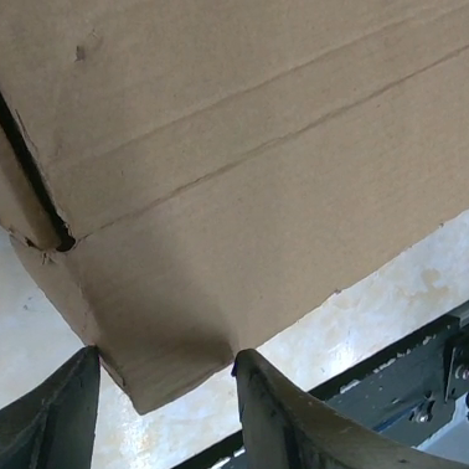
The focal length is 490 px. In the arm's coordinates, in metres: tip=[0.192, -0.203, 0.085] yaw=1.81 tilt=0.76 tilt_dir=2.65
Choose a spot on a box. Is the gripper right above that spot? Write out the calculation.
Box: at (196, 166)
Spot straight below the gripper: (174, 360)
Error right in the picture ≈ 0.004 m
Error up in the picture ≈ 0.059 m
Picture right, in the arm's axes = (cos(yaw), sin(yaw)) = (cos(1.81), sin(1.81)) = (-0.237, 0.972)
Picture up, in the arm's axes = (-sin(yaw), cos(yaw)) = (-0.972, -0.237)
Move = error right * picture right + error up * picture up = 0.004 * (-0.237, 0.972) + 0.059 * (-0.972, -0.237) = (-0.058, -0.010) m
New position = tip + move = (0.192, -0.203) + (-0.058, -0.010) = (0.134, -0.213) m
Distance to move = sqrt((-0.058)^2 + (-0.010)^2) = 0.059 m
Lined up (within 0.02 m)? 0.059 >= 0.02, so no
